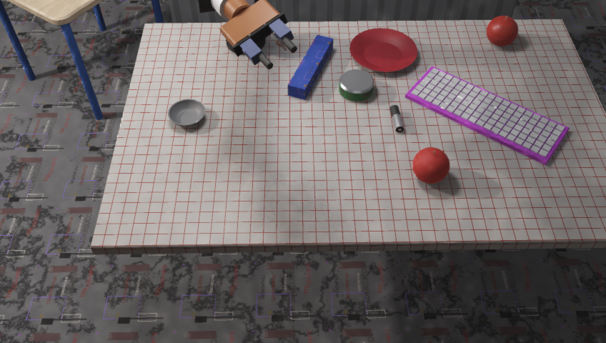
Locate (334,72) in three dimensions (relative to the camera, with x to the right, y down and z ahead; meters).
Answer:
(0.080, -0.249, 1.531)

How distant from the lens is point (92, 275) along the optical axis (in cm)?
184.9

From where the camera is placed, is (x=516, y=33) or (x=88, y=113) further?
(x=88, y=113)

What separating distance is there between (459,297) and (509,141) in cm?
62.0

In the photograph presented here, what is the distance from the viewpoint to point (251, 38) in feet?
3.564

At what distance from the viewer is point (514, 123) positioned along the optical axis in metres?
1.393

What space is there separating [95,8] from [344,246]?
180.2cm

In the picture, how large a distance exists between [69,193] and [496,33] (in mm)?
1437

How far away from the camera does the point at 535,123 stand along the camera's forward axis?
1.394 meters

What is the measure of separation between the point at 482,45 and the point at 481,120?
297 mm

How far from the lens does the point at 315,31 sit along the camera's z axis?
5.371ft

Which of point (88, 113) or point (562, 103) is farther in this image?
point (88, 113)

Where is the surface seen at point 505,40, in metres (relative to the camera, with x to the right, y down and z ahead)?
(0.517, -0.335, 1.551)

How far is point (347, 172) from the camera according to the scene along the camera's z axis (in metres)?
1.324

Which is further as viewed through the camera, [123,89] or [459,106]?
[123,89]

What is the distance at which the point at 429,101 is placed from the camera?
4.728ft

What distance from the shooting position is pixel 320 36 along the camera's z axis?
5.142 feet
